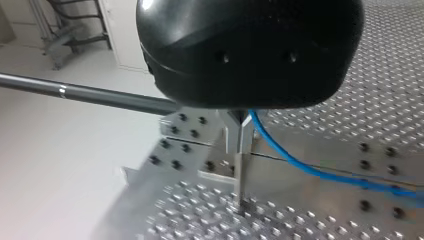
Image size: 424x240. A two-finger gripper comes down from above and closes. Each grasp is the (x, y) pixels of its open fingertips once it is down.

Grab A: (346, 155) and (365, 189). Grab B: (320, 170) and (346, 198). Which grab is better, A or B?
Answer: B

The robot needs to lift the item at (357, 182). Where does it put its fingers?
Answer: [[308, 163], [322, 190]]

